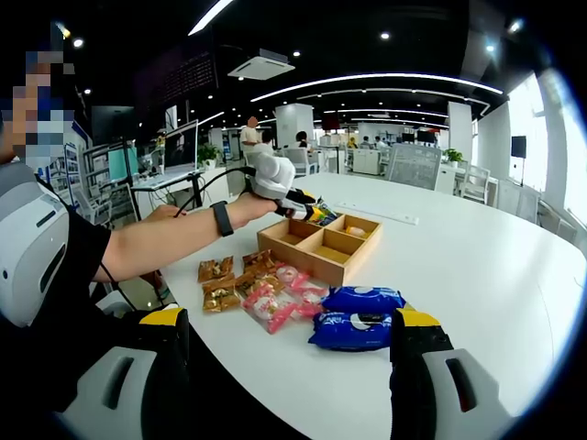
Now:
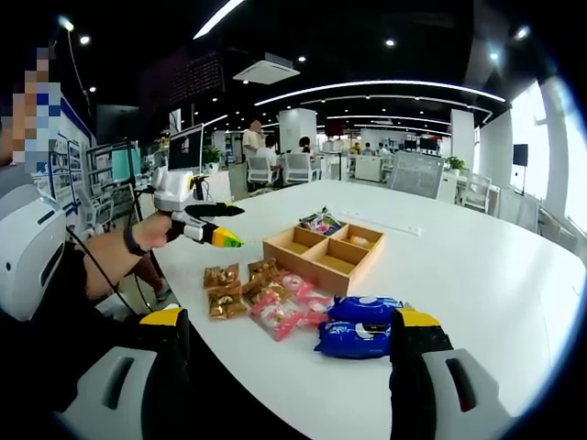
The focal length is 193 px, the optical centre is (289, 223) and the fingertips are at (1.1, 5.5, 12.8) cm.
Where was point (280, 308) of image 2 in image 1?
[274, 300]
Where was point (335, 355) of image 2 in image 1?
[330, 347]
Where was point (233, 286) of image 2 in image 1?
[227, 279]
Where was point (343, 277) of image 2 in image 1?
[338, 267]
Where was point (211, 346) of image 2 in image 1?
[206, 342]
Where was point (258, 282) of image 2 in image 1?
[252, 274]
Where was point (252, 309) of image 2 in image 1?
[246, 301]
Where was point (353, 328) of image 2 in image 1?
[348, 319]
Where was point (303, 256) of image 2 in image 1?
[297, 247]
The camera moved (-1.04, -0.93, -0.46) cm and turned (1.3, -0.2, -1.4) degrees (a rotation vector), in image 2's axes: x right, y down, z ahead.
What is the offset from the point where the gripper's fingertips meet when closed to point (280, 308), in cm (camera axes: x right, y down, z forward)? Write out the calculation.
Same point in image 1: (274, 300)
Lens distortion: small
Without the rotation = (274, 300) rotated by (-1.3, 0.2, 1.4) degrees = (273, 305)
Shift in x = 273 - 280 = -7 px, too small to triangulate
Depth: about 25.6 cm
Right of the camera: about -1.2 cm
Down from the camera: about 12.1 cm
Offset = (right, down, depth) - fingertips = (-1.2, 12.1, 25.6) - (1.1, 5.5, 12.8) = (-2.3, 6.6, 12.8) cm
Would the fingertips close on that exact spot? no
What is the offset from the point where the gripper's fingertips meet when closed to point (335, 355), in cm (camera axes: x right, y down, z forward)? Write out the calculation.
Same point in image 1: (330, 347)
Lens distortion: too large to triangulate
Depth: about 19.2 cm
Right of the camera: about 5.6 cm
Down from the camera: about 16.1 cm
Offset = (right, down, depth) - fingertips = (5.6, 16.1, 19.2) - (1.1, 5.5, 12.8) = (4.5, 10.6, 6.4) cm
Would the fingertips close on that exact spot? no
